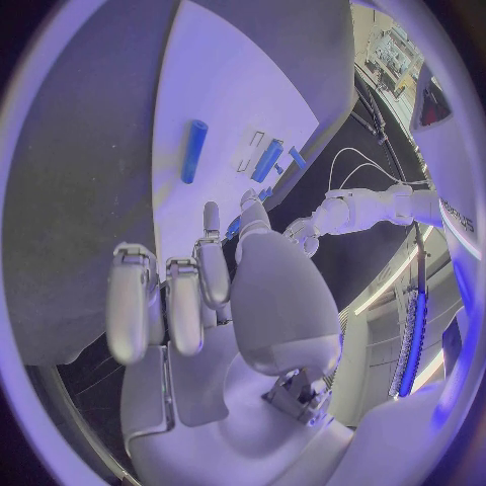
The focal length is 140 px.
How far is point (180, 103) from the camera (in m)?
0.075
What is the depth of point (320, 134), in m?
0.354
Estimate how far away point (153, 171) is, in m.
0.101
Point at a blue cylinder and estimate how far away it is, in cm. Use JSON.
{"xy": [197, 132], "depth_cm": 9.1}
